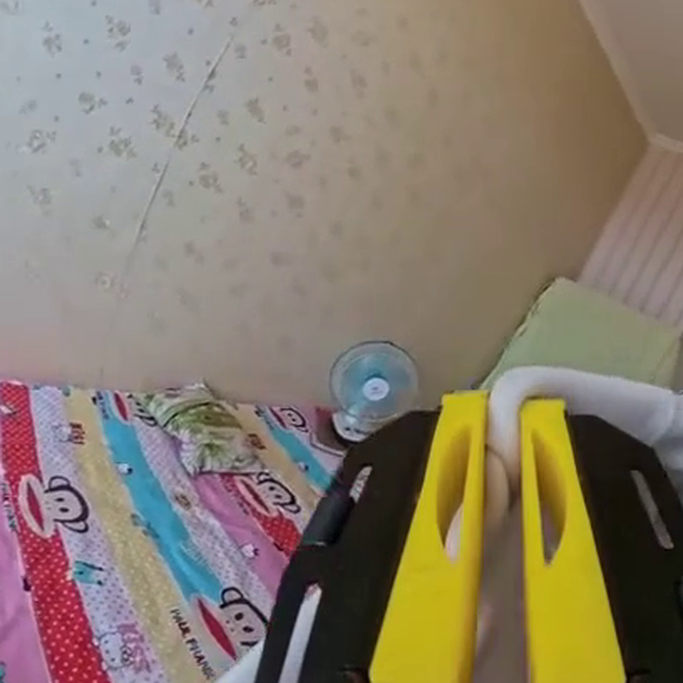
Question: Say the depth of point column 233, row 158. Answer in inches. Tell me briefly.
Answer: The camera is separated from point column 233, row 158 by 56.3 inches.

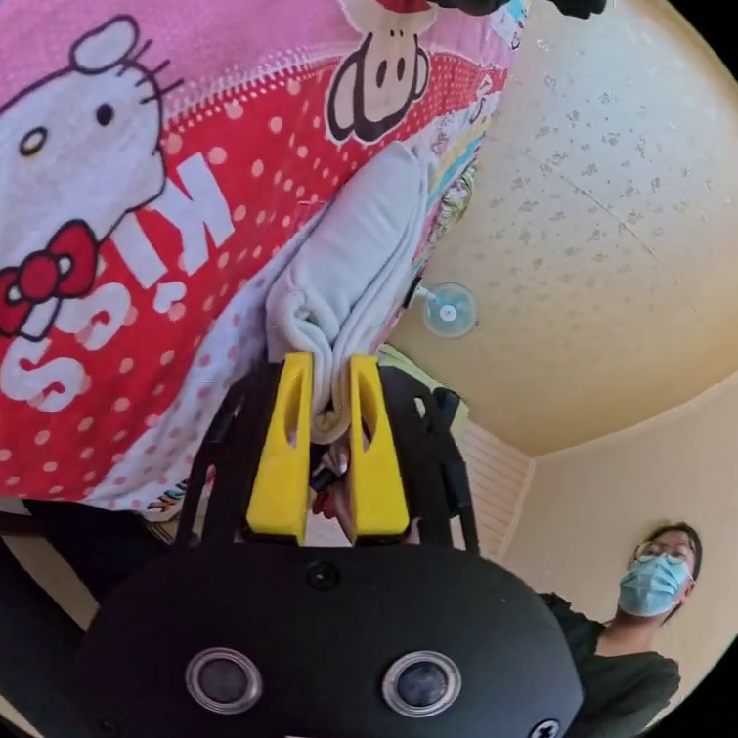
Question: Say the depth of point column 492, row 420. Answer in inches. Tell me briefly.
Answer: The camera is separated from point column 492, row 420 by 107.0 inches.

